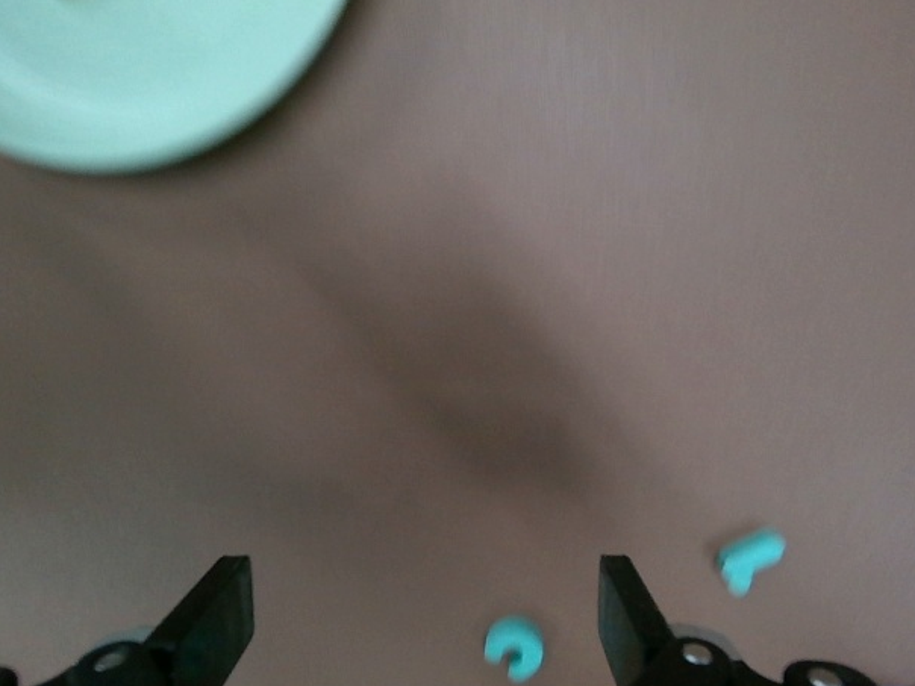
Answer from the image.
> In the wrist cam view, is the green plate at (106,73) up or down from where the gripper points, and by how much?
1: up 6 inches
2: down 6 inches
1
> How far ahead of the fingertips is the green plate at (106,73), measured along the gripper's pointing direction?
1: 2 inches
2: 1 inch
1
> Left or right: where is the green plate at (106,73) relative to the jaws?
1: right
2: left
2
